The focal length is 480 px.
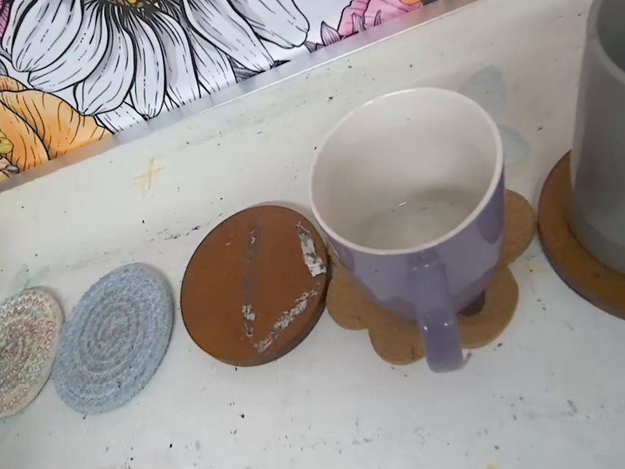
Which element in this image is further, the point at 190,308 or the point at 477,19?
the point at 477,19

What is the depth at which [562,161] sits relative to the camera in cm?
29.6

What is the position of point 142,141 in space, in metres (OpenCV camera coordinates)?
(-0.171, -0.085, 0.461)

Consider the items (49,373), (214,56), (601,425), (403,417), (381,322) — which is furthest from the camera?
(214,56)

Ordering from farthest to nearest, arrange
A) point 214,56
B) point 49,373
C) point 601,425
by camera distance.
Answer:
point 214,56, point 49,373, point 601,425

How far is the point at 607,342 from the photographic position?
25.2cm

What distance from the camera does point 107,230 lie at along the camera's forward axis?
1.361ft

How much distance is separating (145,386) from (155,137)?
9.17 inches

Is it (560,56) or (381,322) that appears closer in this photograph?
(381,322)

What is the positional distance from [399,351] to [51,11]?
1.278 feet

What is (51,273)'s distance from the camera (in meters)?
0.413

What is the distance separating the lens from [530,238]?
286 millimetres

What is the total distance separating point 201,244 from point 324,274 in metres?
0.104

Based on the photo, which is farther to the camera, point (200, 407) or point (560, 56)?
point (560, 56)

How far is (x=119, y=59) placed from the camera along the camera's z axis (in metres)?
0.446

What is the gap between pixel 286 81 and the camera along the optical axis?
427mm

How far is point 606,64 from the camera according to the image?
177mm

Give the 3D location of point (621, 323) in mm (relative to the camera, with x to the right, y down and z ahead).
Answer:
(149, 41, 254)

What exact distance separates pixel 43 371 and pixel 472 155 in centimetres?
33.5

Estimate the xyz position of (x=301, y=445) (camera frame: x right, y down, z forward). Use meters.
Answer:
(-0.008, 0.112, 0.271)

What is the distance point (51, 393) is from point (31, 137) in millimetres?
294

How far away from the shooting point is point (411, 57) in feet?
1.280

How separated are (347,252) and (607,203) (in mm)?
112
